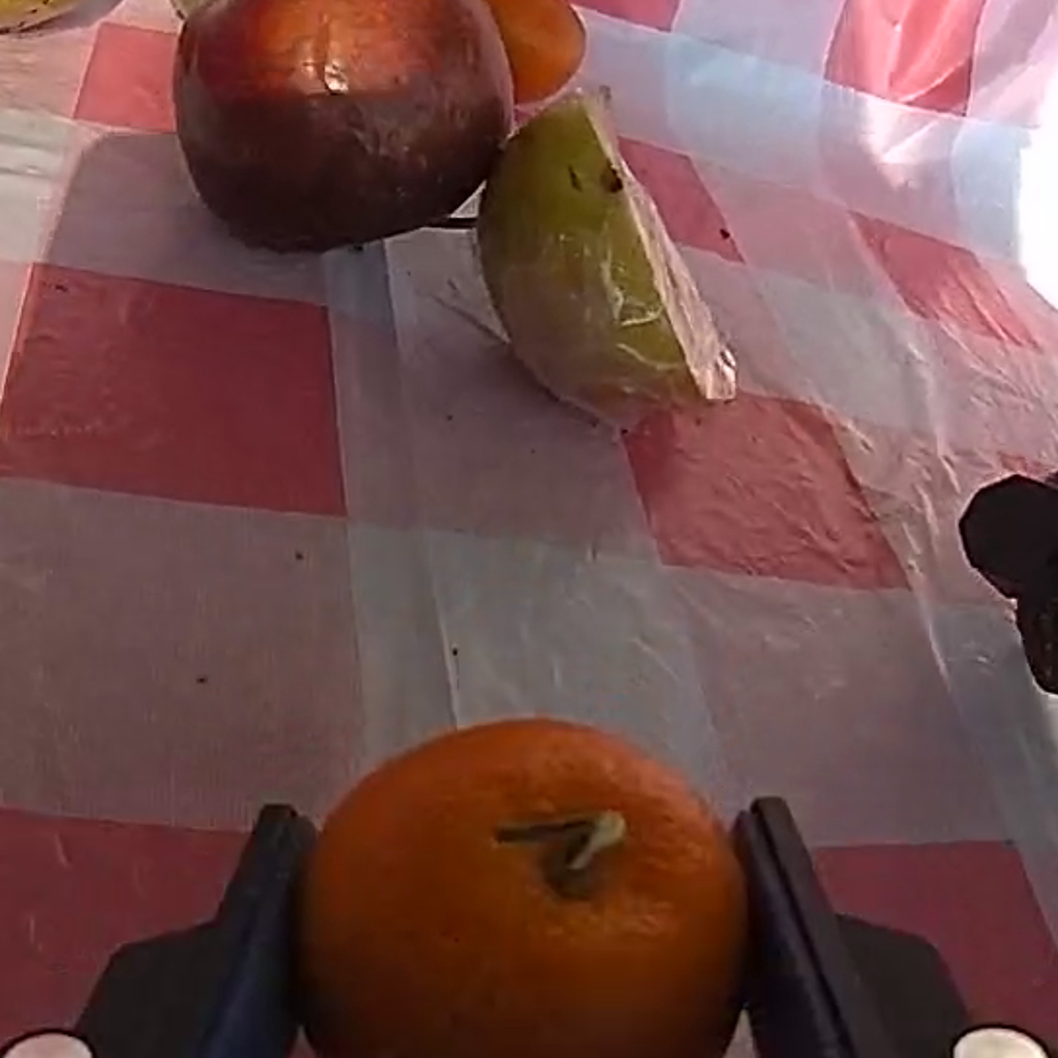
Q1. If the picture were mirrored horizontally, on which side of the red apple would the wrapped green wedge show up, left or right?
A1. Left.

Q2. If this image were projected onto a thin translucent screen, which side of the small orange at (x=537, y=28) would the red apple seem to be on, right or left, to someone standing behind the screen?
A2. Right.

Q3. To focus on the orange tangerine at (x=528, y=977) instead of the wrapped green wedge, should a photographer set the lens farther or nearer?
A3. Nearer.

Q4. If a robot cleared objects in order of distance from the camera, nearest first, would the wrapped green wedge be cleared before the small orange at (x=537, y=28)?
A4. Yes.

